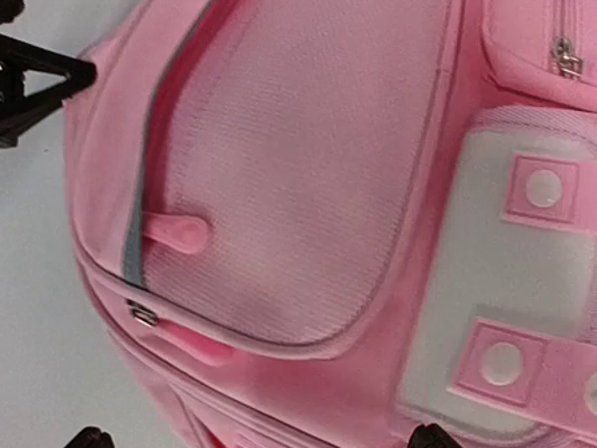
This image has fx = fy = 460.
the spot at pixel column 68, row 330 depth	13 in
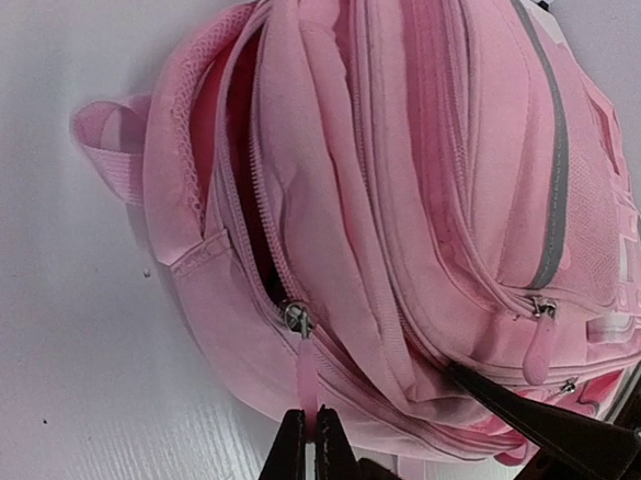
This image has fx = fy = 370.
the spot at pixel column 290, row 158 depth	5 in
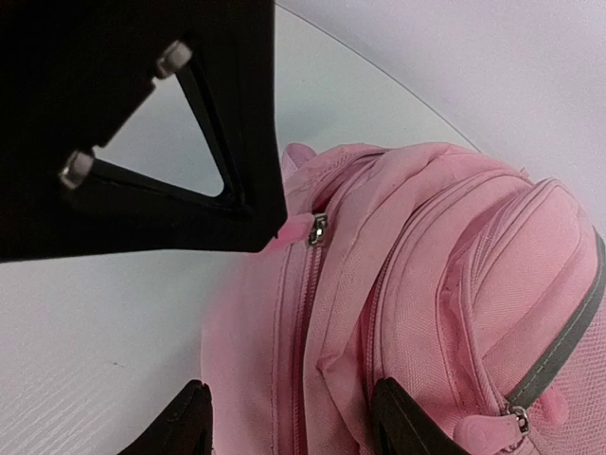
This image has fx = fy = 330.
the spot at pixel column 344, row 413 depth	4 in
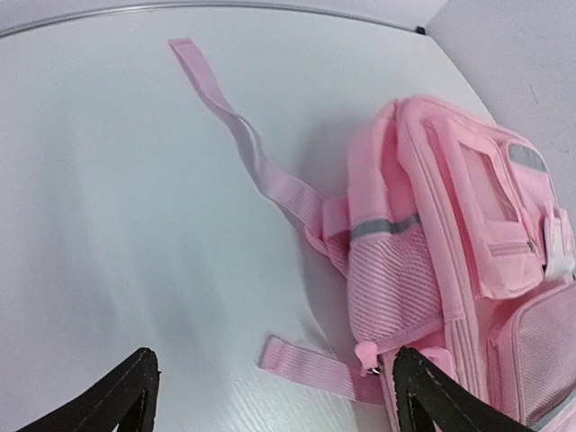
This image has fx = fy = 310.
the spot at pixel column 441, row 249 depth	7 in
